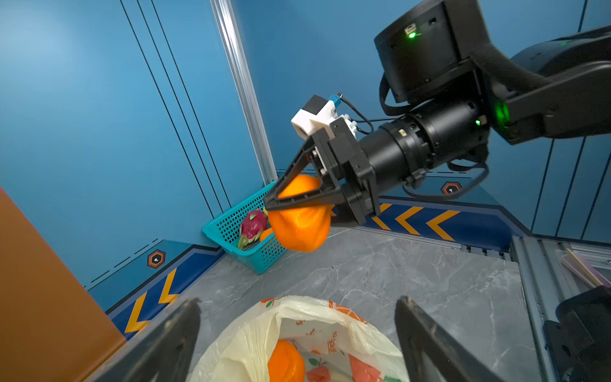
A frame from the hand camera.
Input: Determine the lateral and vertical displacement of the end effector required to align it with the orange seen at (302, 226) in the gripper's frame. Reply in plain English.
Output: The gripper should go 0.006m to the right and 0.032m down.
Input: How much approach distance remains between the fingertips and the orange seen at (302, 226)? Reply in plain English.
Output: That'd be 0.102m.
